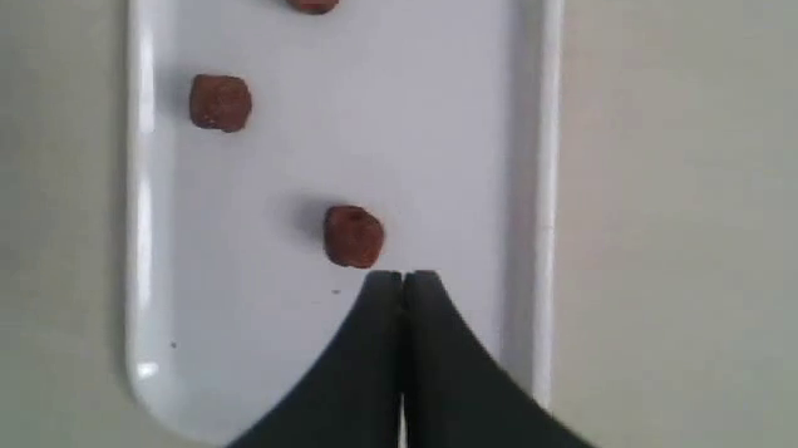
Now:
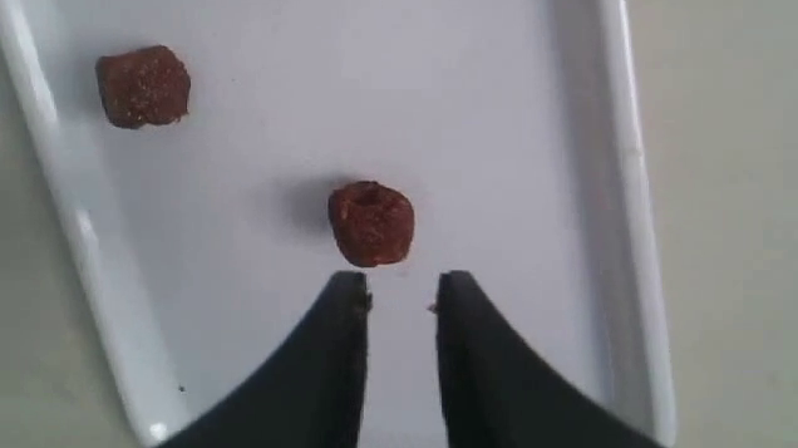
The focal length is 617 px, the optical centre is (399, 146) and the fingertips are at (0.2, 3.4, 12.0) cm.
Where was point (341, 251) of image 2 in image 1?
[325, 251]
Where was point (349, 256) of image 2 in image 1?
[331, 255]
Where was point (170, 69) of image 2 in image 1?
[240, 95]
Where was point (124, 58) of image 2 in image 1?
[213, 78]
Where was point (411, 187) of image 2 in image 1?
[385, 216]
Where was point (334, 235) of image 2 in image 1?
[323, 237]
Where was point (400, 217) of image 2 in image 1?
[374, 234]
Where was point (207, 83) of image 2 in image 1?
[262, 111]
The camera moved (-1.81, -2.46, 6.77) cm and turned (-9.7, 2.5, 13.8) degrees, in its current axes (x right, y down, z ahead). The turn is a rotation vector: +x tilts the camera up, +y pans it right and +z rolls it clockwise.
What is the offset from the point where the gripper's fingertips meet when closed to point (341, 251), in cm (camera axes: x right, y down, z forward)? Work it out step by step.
In image 1: (325, 251)
Lens distortion: small
Corrected for the turn = (325, 251) rotated by (9.7, -2.5, -13.8) degrees = (314, 164)
Disparity in y = 164 − 251 = -87 px
Pixels from centre = 164 − 146 = 18 px
Depth = (focal length × move down − pixels from centre × move ahead) / disparity = (617 × (-2.46) − 18 × 6.77) / (-87) = (-1517.82 − 121.86) / (-87) = -1639.68 / (-87) = 18.8 cm
Right of the camera = (x − centre x) × depth / focal length = (341 − 399) × 18.8 / 617 = -1.8 cm
Down from the camera = (y − centre y) × depth / focal length = (251 − 146) × 18.8 / 617 = 3.2 cm
From the fingertips = (right, down, depth) − fingertips = (-1.8, 3.2, 18.8) − (0.2, 3.4, 12.0) = (-2.0, -0.2, 6.8) cm
Would closing now pinch that exact spot? no
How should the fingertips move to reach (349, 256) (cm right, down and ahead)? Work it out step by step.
In image 1: (331, 255)
Lens distortion: small
Corrected for the turn = (331, 255) rotated by (9.7, -2.5, -13.8) degrees = (320, 167)
Disparity in y = 167 − 256 = -89 px
Pixels from centre = 167 − 146 = 21 px
Depth = (focal length × move down − pixels from centre × move ahead) / disparity = (617 × (-2.46) − 21 × 6.77) / (-89) = (-1517.82 − 142.17) / (-89) = -1659.99 / (-89) = 18.7 cm
Right of the camera = (x − centre x) × depth / focal length = (349 − 399) × 18.7 / 617 = -1.5 cm
Down from the camera = (y − centre y) × depth / focal length = (256 − 146) × 18.7 / 617 = 3.3 cm
From the fingertips = (right, down, depth) − fingertips = (-1.5, 3.3, 18.7) − (0.2, 3.4, 12.0) = (-1.7, -0.1, 6.7) cm
Would closing now pinch that exact spot? no
